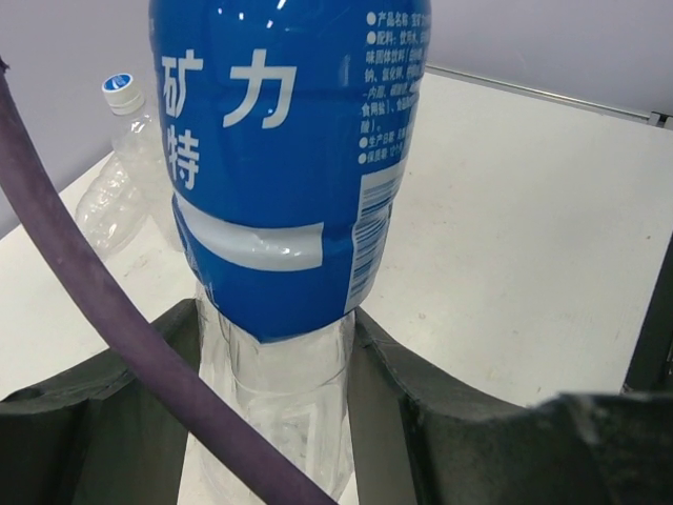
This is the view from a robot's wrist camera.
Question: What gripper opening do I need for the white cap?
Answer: 0.032 meters

